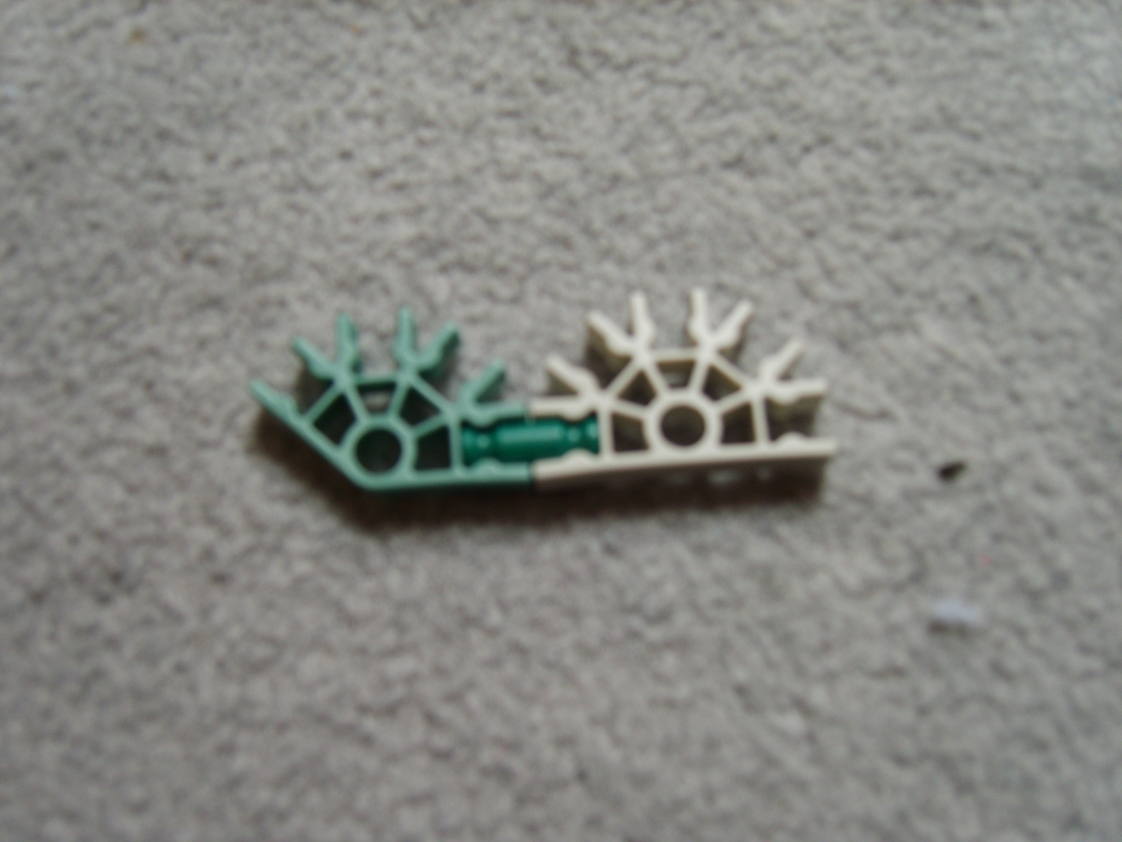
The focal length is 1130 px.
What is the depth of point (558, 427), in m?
0.143
